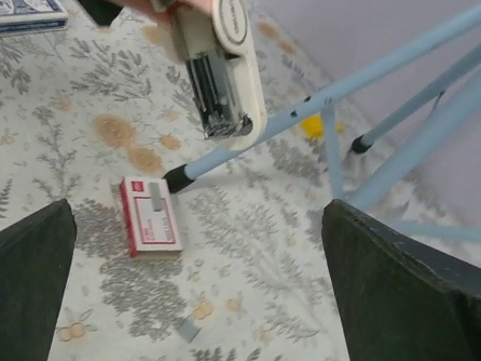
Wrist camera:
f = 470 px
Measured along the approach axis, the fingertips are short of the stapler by 0.063m.
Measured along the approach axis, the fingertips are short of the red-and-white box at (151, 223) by 0.107m.
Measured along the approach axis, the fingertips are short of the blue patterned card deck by 0.320m.
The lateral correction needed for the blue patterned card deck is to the left.
